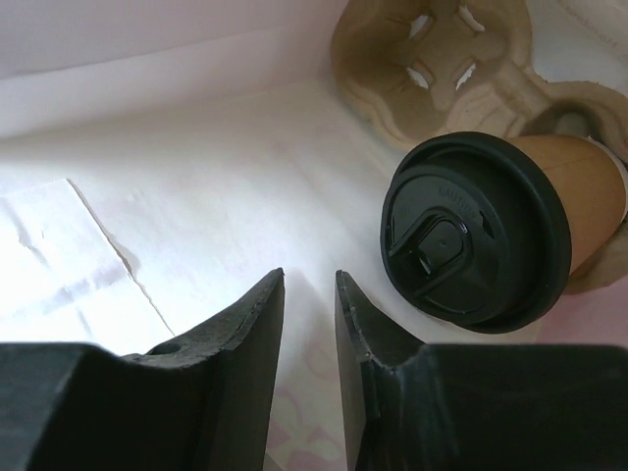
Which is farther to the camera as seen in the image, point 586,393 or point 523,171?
point 523,171

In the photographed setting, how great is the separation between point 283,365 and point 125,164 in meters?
0.117

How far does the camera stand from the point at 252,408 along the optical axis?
9.1 centimetres

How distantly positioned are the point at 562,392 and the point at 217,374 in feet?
0.159

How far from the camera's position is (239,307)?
0.105 meters

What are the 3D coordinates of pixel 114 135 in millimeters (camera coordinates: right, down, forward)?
(-100, -47, 184)

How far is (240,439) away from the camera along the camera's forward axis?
7.8 centimetres

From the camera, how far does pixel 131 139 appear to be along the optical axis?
187 mm

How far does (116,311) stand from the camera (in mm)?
147

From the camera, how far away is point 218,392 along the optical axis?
0.204ft

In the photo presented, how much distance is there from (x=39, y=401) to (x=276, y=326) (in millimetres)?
98

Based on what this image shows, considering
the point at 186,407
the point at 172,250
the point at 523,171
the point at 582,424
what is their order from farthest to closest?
the point at 172,250
the point at 523,171
the point at 186,407
the point at 582,424

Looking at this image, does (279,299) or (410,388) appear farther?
(279,299)

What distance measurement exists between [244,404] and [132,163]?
142 millimetres

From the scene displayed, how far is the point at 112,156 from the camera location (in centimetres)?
17.9

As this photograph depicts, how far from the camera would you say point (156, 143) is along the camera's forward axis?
0.191m

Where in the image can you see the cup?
(589, 196)

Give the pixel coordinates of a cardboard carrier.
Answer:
(442,59)

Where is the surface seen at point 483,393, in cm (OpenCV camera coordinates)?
(1.3, 1.3, 3.1)
